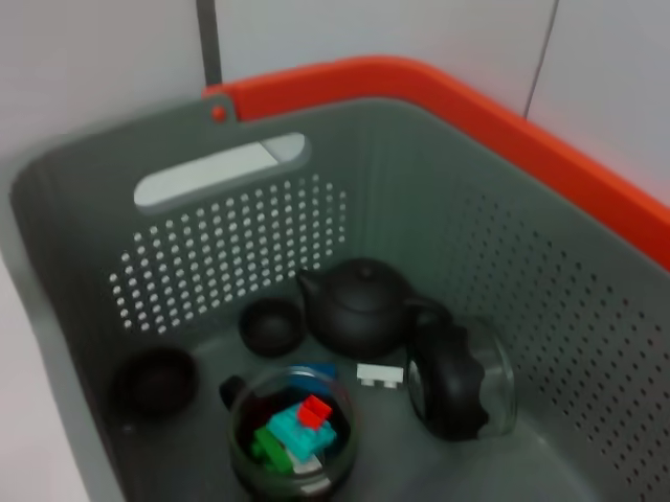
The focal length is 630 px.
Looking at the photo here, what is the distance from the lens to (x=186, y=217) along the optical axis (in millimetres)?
384

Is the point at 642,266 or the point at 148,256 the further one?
the point at 148,256

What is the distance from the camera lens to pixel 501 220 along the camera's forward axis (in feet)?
1.225

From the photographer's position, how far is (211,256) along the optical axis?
16.12 inches

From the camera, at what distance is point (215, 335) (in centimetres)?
46.1

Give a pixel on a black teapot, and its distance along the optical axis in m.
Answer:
(361,307), 0.416 m

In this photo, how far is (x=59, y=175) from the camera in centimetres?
30.9

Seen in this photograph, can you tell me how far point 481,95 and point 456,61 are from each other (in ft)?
0.147

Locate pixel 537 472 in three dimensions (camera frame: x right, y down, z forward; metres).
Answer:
(0.122, 0.135, 0.397)

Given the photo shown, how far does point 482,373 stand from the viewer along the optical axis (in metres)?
0.365

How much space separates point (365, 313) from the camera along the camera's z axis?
1.363 ft

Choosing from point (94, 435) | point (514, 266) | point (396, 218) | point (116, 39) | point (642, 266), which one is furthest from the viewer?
point (116, 39)

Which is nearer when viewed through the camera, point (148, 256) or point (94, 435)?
point (94, 435)

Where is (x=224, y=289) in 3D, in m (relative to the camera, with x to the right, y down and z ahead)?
(-0.080, 0.024, 0.435)

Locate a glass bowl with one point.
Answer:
[294,440]

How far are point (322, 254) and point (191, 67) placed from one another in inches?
11.81

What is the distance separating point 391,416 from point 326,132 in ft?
0.629

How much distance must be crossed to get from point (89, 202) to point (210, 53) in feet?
1.195

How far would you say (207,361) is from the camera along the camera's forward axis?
0.451 meters
